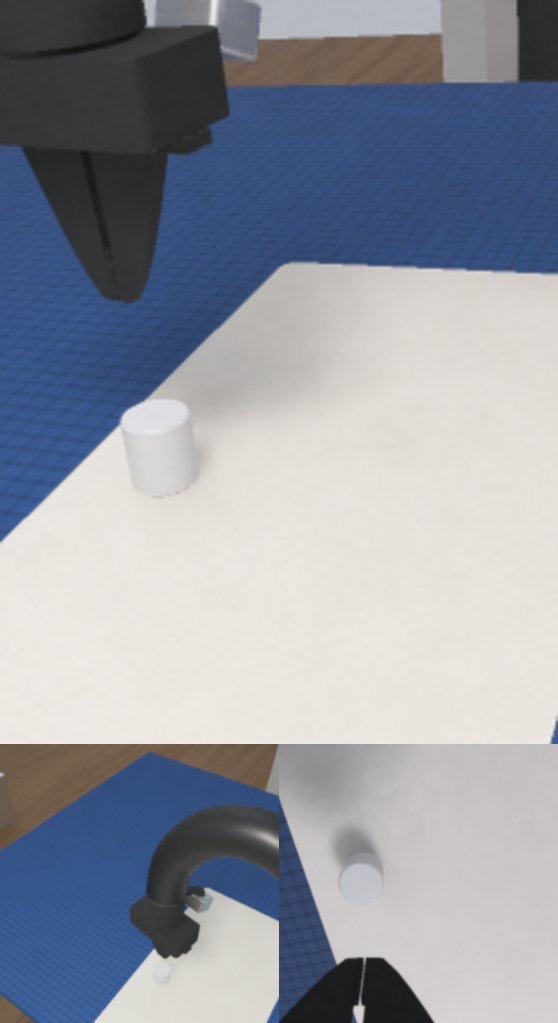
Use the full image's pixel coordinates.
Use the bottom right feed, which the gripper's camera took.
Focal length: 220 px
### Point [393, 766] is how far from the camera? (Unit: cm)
15.8 centimeters

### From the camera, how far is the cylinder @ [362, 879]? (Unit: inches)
5.7 inches

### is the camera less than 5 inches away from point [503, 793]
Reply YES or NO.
NO

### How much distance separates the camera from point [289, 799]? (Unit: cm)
15.2 centimeters

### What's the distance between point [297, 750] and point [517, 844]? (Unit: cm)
17.2 centimeters

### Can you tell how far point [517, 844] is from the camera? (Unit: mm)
190 millimeters

